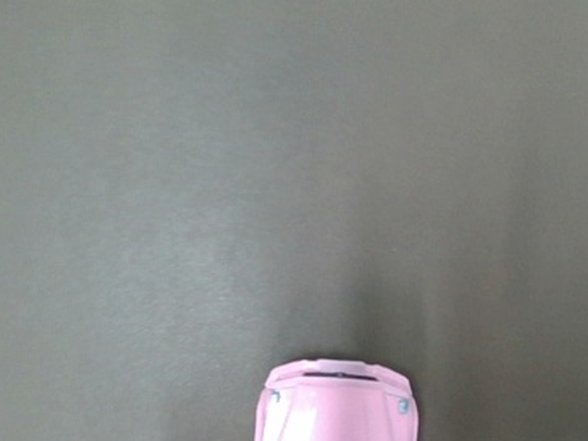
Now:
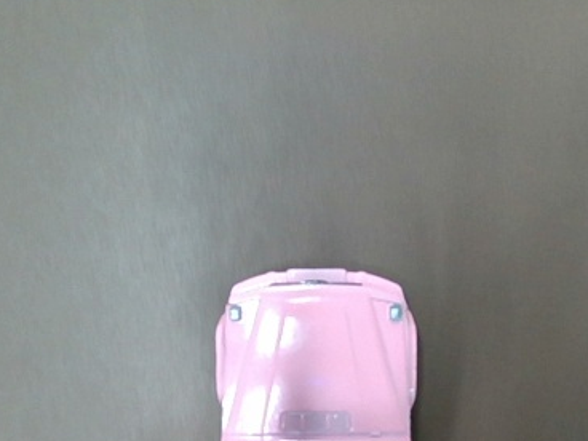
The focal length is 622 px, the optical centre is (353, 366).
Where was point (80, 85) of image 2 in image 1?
[184, 418]
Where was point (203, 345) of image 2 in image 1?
out of view
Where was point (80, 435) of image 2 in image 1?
out of view
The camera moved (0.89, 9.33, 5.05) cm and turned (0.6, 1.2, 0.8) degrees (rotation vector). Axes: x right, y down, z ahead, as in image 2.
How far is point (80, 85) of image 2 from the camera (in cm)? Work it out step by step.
In image 1: (184, 418)
Lens distortion: small
With the camera's turn undone = (184, 418) rotated by (-0.6, -1.2, -0.8) degrees = (171, 427)
Shift in y = 427 - 85 = 342 px
Pixels from centre = 427 - 366 = 61 px
Depth = (focal length * move down - pixels from centre * move ahead) / shift = (622 * 9.33 - 61 * 5.05) / 342 = (5803.26 - 308.05) / 342 = 5495.21 / 342 = 16.1 cm
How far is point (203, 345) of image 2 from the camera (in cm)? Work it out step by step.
In image 1: out of view, so can't triangulate
Depth by eye ~ 16.7 cm
